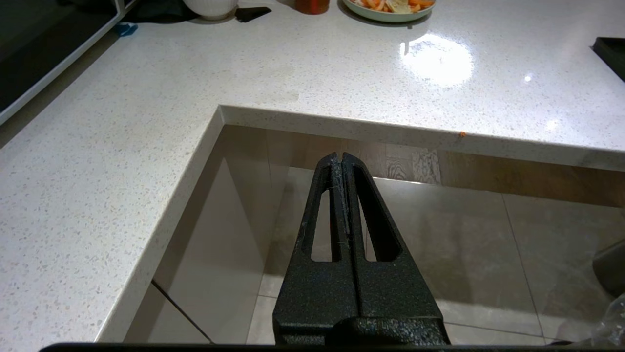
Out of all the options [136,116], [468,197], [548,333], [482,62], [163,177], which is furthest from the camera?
[468,197]

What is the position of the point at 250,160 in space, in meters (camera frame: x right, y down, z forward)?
(-0.135, -0.045, 0.711)

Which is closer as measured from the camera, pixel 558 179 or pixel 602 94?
pixel 602 94

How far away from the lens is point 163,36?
54.9 cm

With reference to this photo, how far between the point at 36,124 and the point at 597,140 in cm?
71.8

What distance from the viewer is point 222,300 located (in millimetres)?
651

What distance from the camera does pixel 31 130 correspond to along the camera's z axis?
39.2 cm

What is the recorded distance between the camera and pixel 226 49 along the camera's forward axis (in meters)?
0.529

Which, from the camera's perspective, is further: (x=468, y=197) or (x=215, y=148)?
(x=468, y=197)

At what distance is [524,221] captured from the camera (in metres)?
1.369

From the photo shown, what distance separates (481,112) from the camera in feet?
1.446

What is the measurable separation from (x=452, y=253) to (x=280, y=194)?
0.721 metres

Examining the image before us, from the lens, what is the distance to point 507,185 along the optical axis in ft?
4.926

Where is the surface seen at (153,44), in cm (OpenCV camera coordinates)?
(-26.6, -22.8, 53.3)

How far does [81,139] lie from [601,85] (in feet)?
2.449

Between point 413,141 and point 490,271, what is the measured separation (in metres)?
1.032

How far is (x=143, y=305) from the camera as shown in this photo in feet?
1.138

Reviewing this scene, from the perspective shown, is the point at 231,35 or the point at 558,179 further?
the point at 558,179

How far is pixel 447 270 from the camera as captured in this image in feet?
3.993

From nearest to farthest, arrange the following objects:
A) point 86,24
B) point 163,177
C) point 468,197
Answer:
point 163,177, point 86,24, point 468,197

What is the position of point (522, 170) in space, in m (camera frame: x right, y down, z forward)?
(1.041, -0.048, 1.563)

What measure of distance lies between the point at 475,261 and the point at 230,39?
3.887ft

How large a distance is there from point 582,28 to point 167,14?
2.640 feet
